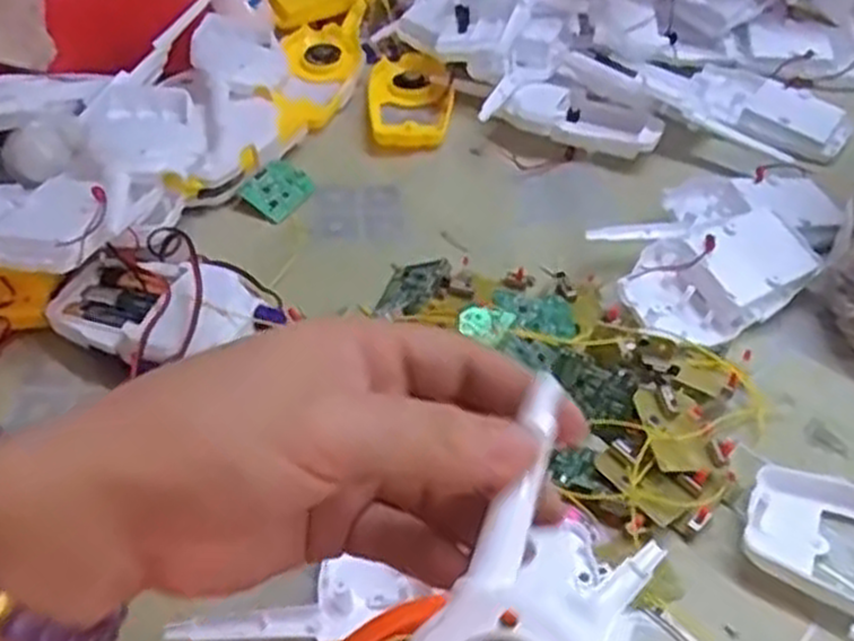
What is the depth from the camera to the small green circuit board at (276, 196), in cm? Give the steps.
Opposite edges: (256, 211), (301, 169)
True size across the view ~ 3.9 cm
Apparent size = sqrt((301 - 256)**2 + (211 - 169)**2) = 62 px
Focal length ~ 860 px
Distance = focal length * true size / apparent size = 860 * 3.9 / 62 = 54.1 cm
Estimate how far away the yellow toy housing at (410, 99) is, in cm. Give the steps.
Opposite edges: (410, 52), (410, 150)
True size across the view ~ 7.1 cm
Apparent size = 150 - 52 = 98 px
Distance = focal length * true size / apparent size = 860 * 7.1 / 98 = 62.3 cm
